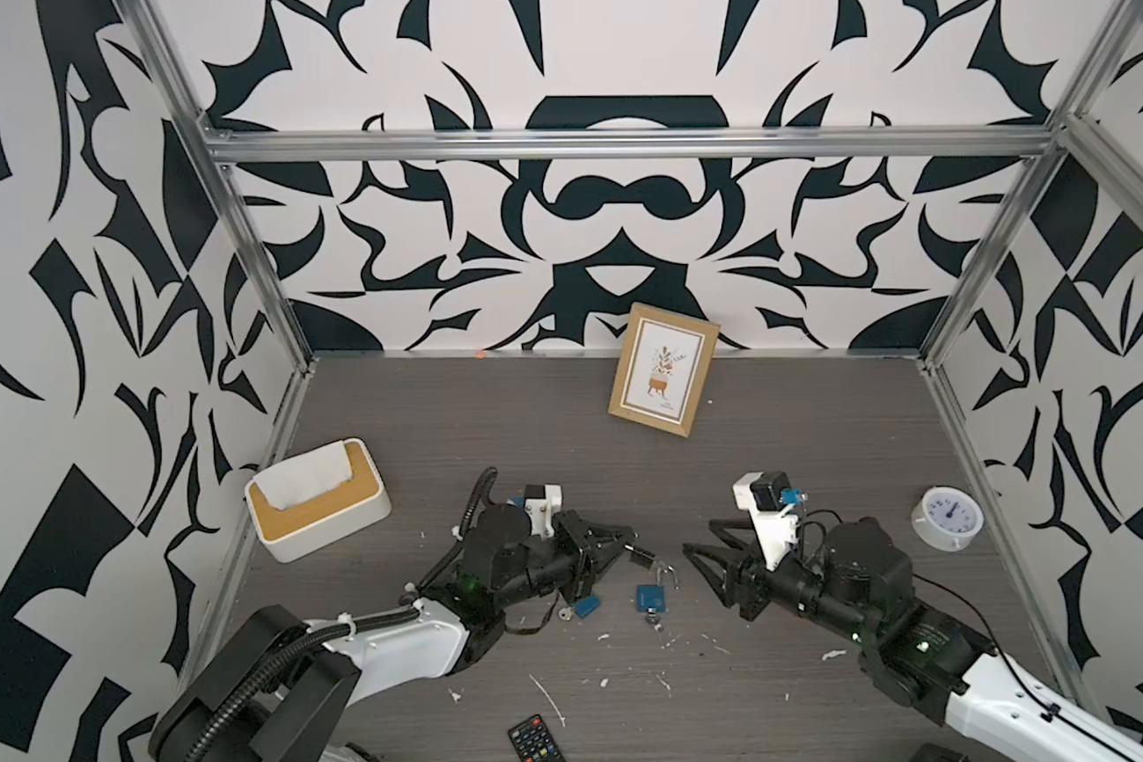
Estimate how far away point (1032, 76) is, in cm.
90.1
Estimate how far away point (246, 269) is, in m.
1.104
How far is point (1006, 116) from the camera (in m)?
0.946
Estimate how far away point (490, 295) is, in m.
1.187
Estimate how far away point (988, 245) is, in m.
1.091
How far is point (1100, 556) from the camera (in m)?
0.890
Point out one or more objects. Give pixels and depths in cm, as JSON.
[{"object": "small blue padlock", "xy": [649, 597], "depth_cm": 92.9}, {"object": "wooden picture frame", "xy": [664, 362], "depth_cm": 109.0}, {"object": "white tissue box", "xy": [311, 502], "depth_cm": 97.1}, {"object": "white alarm clock", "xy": [946, 516], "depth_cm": 100.0}]
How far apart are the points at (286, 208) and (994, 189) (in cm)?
110.8
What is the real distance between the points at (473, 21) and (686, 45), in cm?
27.4
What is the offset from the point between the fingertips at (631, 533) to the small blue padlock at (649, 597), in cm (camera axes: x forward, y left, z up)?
10.1, -3.2, -10.6
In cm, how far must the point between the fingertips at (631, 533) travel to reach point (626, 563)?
15.2
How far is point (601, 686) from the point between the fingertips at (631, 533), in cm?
21.1
